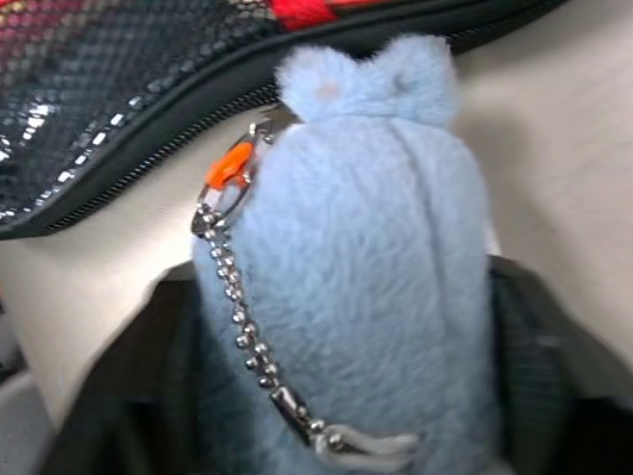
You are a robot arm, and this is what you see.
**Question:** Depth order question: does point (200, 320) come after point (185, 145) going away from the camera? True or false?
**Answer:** False

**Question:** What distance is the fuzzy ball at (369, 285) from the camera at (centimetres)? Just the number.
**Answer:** 7.1

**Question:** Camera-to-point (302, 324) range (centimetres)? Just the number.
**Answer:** 7.2

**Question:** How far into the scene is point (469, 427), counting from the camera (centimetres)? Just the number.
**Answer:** 7.4

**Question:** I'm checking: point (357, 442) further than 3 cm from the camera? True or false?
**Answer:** True

